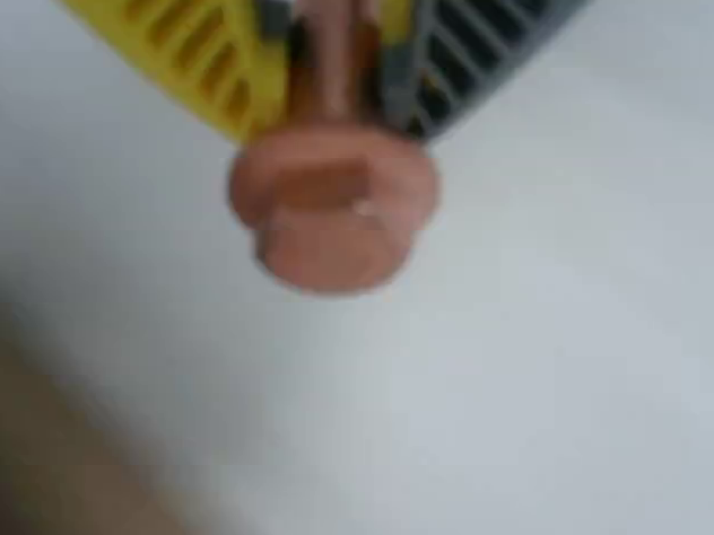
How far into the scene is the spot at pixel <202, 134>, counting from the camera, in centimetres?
~14.7cm.
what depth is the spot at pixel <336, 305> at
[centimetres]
~16.8cm.
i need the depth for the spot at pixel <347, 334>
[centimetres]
~17.2cm.
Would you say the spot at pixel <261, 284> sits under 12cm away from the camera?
No.
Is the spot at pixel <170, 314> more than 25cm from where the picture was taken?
No.
